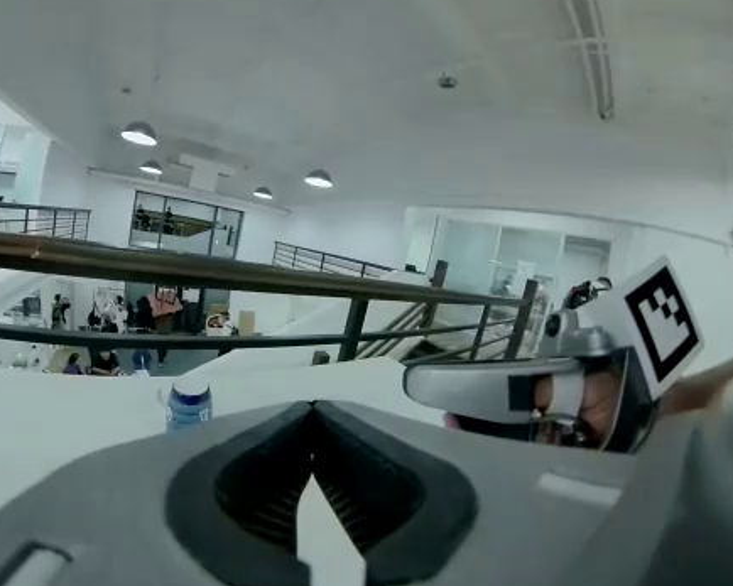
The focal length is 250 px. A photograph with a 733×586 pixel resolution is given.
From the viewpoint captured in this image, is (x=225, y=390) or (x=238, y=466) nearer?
(x=238, y=466)

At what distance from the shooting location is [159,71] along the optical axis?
6.720 feet

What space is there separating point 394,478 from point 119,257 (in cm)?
64.4

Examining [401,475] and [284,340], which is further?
[284,340]

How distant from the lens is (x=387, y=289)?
1.012 m

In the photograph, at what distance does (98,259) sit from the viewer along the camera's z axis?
0.359 meters

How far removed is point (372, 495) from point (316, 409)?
3.9 cm

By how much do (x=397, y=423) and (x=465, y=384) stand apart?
5.9cm

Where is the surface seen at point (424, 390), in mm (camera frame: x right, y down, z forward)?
(32, 53, 136)

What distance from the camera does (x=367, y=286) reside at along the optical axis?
93.0cm

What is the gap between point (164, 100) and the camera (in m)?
2.656

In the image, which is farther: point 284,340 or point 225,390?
point 284,340

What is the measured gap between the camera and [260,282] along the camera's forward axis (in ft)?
2.116

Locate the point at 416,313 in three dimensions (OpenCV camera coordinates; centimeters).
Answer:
(79.7, 32.3, 412.5)

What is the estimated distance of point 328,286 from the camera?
80.6 centimetres

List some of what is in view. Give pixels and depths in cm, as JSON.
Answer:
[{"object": "cup", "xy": [190, 401], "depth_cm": 30.0}]

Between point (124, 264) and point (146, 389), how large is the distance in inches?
11.04

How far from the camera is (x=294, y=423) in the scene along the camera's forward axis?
8.8 centimetres
